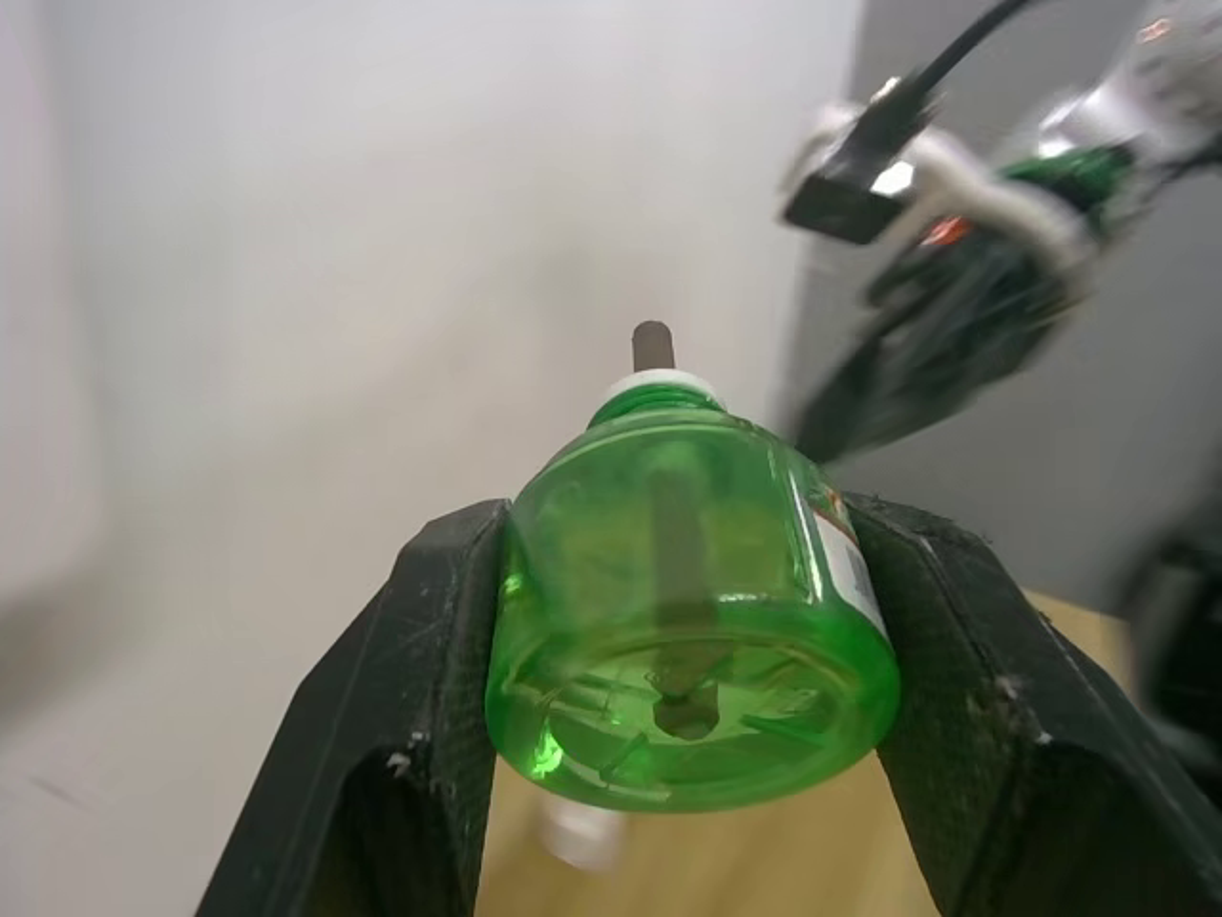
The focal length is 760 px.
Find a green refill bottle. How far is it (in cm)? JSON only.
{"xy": [694, 660], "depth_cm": 7.4}
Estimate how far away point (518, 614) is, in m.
0.08
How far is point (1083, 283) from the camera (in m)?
0.26
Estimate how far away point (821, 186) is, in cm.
26.2
